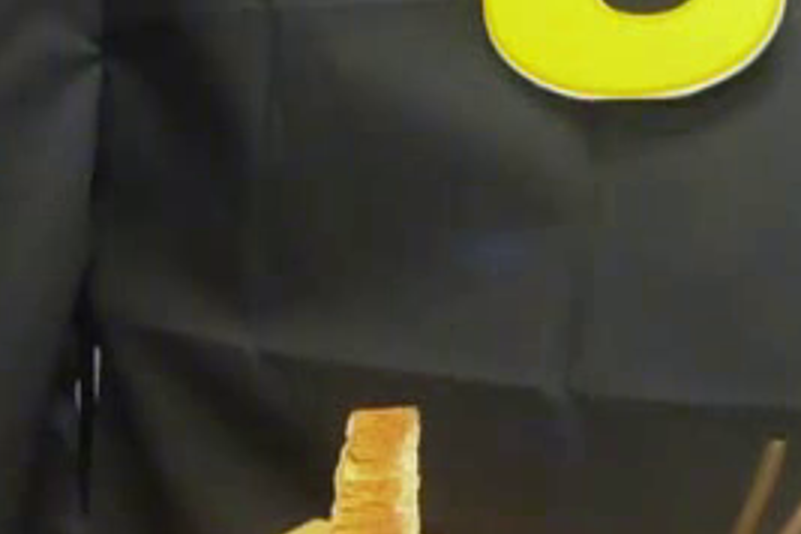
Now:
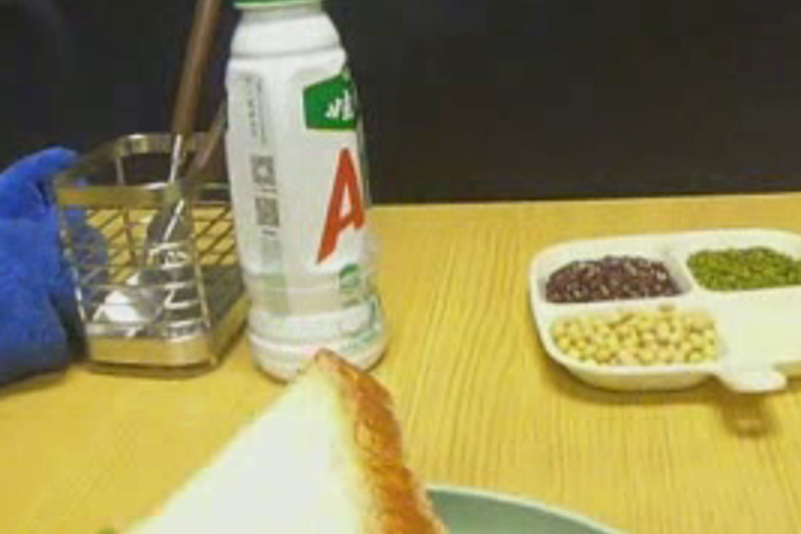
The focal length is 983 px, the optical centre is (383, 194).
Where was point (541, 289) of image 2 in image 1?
out of view
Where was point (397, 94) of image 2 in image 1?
out of view
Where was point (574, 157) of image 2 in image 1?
out of view
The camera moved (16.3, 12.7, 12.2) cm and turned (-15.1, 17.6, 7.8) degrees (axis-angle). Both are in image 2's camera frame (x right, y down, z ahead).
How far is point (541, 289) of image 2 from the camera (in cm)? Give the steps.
Same point in image 1: out of view, so can't triangulate
Depth by eye ≈ 48.9 cm
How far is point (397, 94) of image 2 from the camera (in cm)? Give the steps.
Same point in image 1: out of view, so can't triangulate
Depth by eye ≈ 66.1 cm
